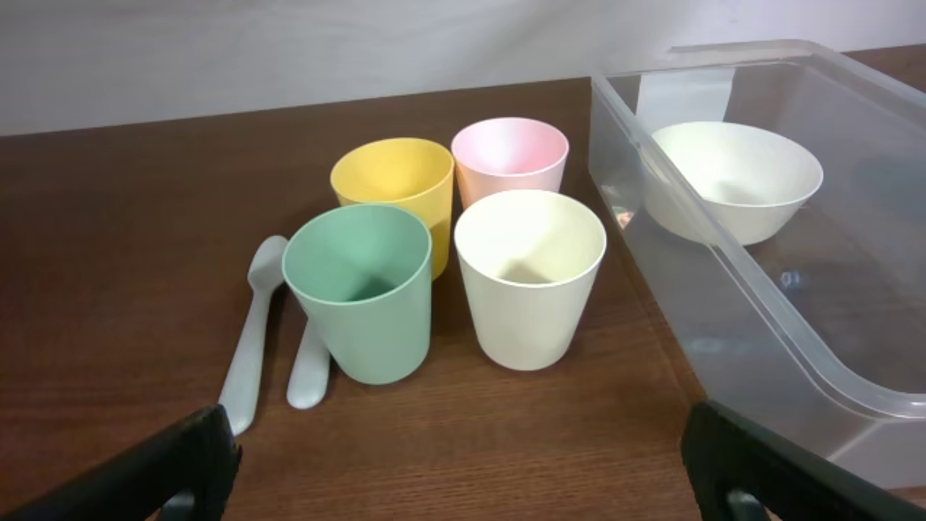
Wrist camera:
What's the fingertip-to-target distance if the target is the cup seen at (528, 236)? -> Looks like 0.193 m.
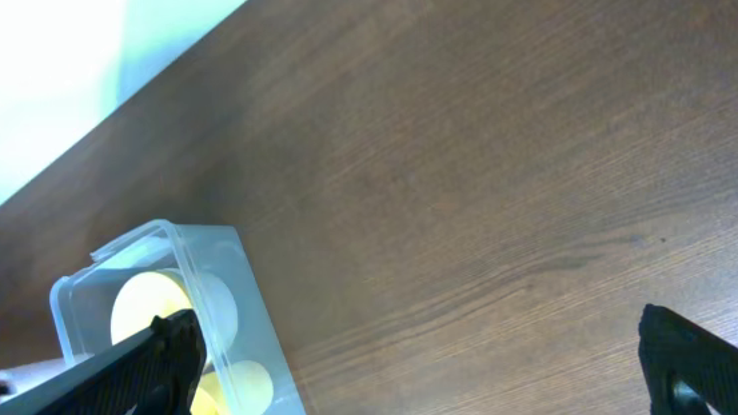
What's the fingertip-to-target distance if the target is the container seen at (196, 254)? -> Looks like 0.382 m.
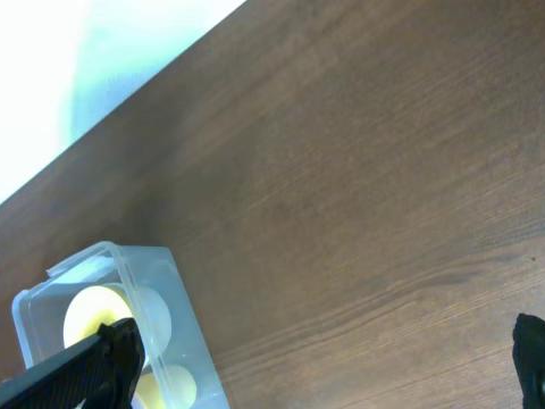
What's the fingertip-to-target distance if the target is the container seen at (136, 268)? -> Looks like 0.382 m.
